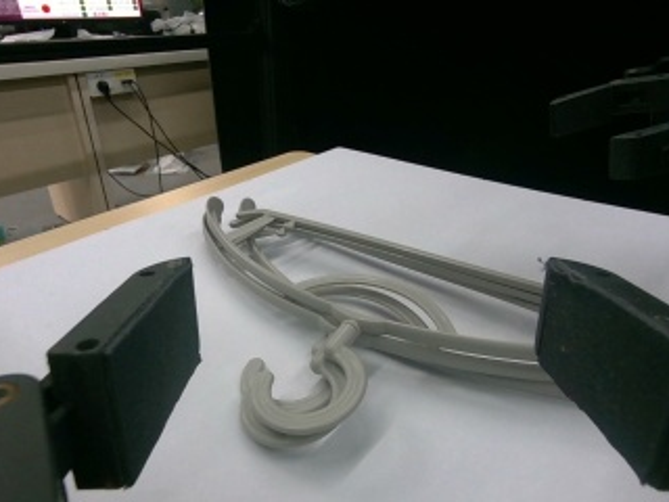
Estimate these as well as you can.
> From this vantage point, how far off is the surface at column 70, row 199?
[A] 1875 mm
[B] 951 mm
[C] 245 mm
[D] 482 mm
A
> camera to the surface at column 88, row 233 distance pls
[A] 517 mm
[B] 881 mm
A
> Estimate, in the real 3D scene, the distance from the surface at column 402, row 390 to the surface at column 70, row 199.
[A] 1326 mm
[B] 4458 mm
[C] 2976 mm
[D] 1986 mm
D
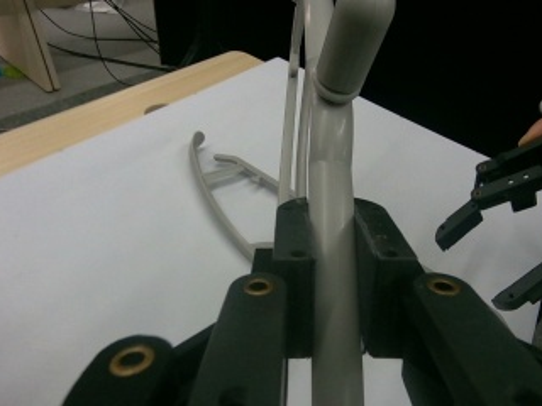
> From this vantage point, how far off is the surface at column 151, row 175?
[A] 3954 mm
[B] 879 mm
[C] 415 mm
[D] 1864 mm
C
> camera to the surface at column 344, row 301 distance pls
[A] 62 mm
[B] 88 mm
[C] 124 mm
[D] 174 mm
B
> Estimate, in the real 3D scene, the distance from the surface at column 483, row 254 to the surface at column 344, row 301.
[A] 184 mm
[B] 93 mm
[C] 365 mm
C
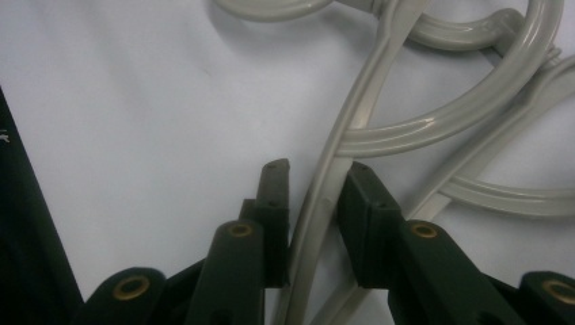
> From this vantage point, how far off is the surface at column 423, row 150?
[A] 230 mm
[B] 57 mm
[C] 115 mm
C
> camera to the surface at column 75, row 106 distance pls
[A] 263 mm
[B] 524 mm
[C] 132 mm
C
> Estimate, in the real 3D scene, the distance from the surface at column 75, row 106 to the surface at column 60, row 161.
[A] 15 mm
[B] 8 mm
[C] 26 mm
C
